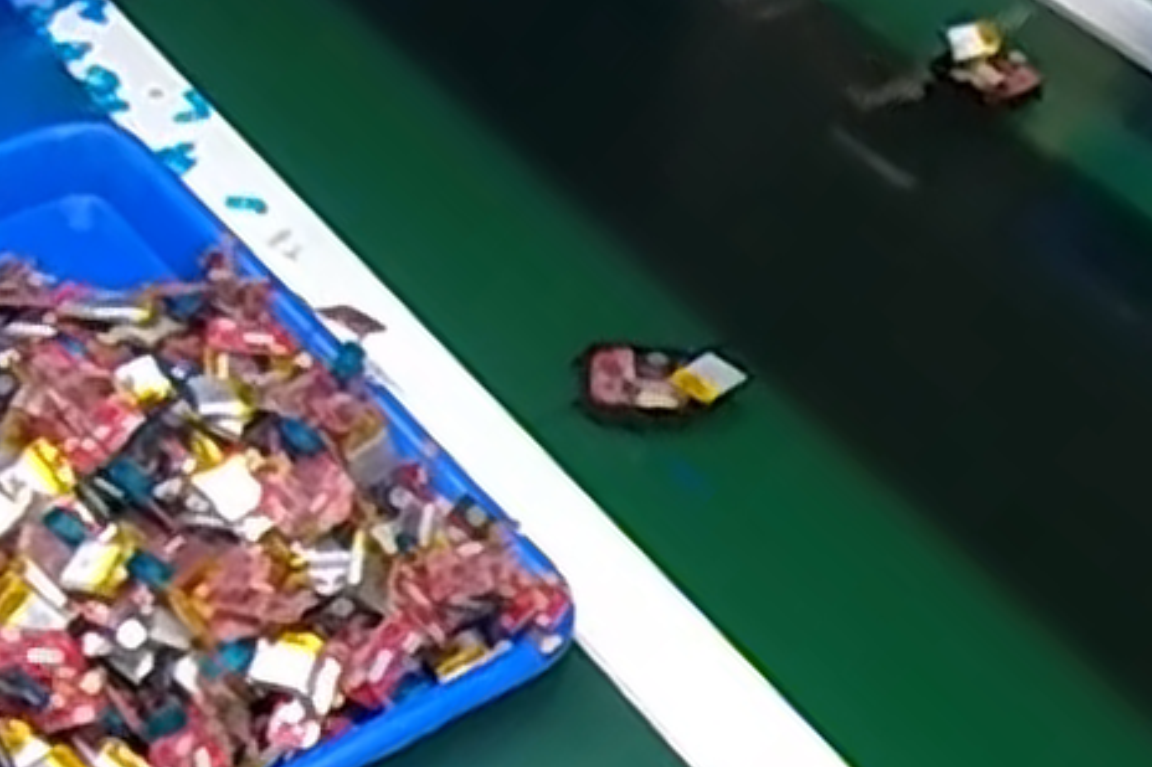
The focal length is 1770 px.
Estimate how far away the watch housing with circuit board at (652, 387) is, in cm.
66.5
